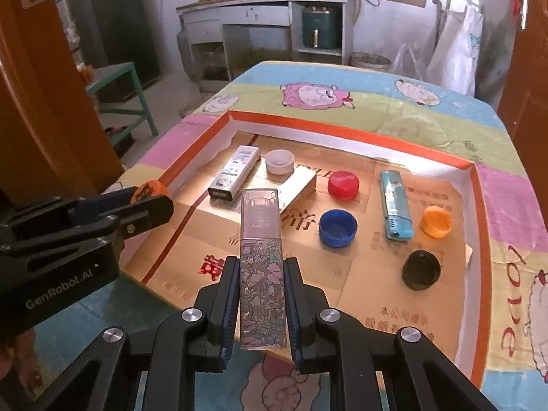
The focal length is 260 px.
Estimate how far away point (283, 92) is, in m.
0.417
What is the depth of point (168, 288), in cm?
19.4
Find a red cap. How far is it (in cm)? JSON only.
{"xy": [343, 184], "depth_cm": 23.3}
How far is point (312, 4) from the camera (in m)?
1.274
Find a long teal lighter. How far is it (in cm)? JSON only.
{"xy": [396, 211], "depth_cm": 20.2}
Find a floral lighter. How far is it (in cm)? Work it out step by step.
Location: (262, 291)
Endpoints: (240, 269), (282, 268)
Size in the image = sqrt((282 - 240)**2 + (269 - 268)**2) = 42 px
Real size ~ 1.8 cm
Distance = focal length * real size / size in the image = 260 * 1.8 / 42 = 11.1 cm
